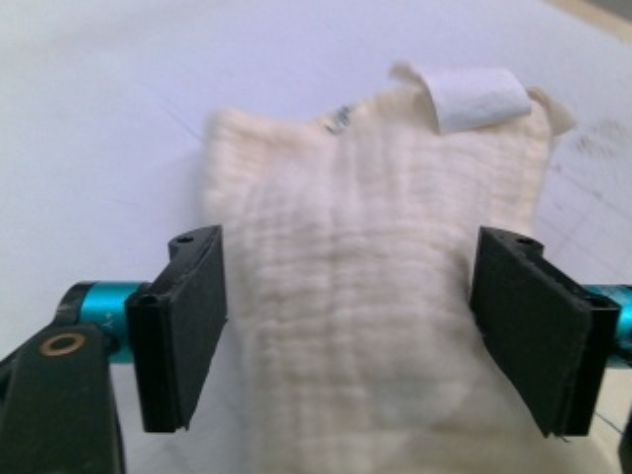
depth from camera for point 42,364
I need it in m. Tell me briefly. That's 0.060 m.
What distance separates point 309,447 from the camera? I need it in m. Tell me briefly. Point 309,447 sits about 0.092 m away.
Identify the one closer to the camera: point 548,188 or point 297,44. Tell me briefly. It's point 548,188.
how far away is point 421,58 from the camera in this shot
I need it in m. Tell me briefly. Around 0.254 m.
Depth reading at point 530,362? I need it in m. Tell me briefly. Somewhere near 0.082 m.
